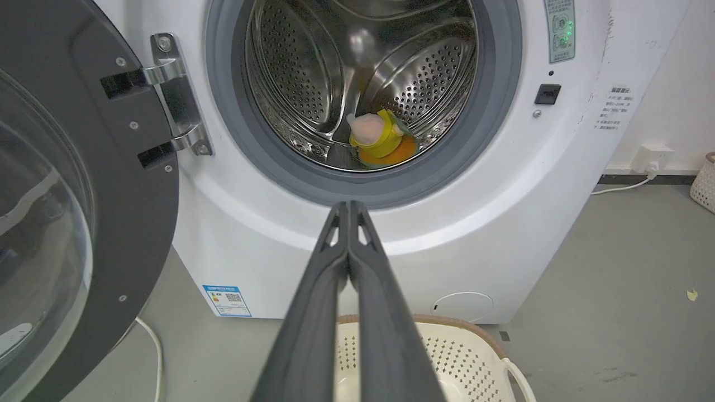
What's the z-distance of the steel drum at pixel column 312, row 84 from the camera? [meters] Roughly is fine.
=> 0.65 meters or so.
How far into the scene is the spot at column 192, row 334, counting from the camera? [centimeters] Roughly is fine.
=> Depth: 58 centimeters.
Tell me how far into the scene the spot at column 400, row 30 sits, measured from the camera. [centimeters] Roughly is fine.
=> 58 centimeters.
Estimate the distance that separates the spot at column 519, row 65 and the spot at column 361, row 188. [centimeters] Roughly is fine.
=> Somewhere around 25 centimeters.
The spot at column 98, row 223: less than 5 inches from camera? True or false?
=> false
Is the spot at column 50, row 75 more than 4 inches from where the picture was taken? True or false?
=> true
